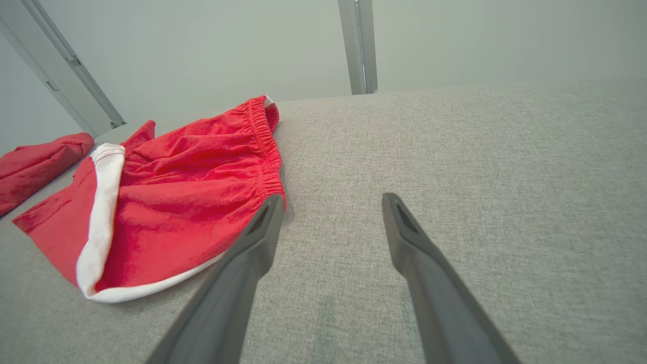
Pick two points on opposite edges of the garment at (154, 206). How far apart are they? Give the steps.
True size ≈ 26.5 cm
Edge pixels: (69, 280), (273, 103)
Size in the image = √((273 − 69)² + (280 − 103)²) = 270 px
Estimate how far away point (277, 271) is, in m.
0.17
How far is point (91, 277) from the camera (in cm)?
16.7
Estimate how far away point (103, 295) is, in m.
0.16
